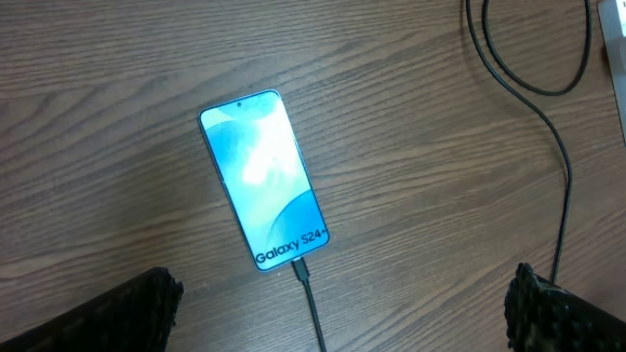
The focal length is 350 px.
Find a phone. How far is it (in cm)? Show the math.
Position in the image: (245, 124)
Endpoints: (236, 99), (294, 259)
Size in pixels = √((294 - 236)² + (259 - 99)²) = 170 px
Real size ≈ 15.6 cm
Depth = focal length × real size / size in pixels = 350 × 15.6 / 170 = 32.1 cm
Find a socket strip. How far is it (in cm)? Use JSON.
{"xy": [623, 10], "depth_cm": 44.4}
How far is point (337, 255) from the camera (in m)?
0.355
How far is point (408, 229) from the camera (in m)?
0.380
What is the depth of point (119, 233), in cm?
29.4
